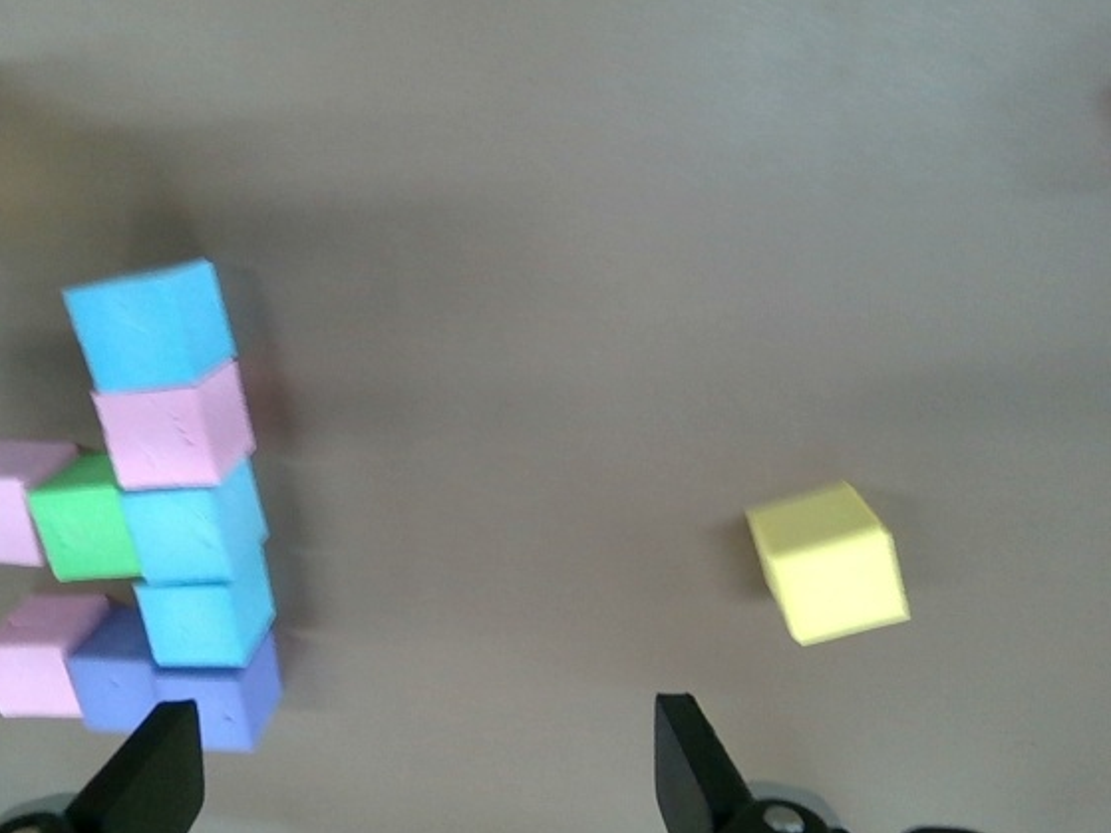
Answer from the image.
Question: Can you estimate how wide the blue block near (x=150, y=329) actually is?
Answer: Around 3.1 inches

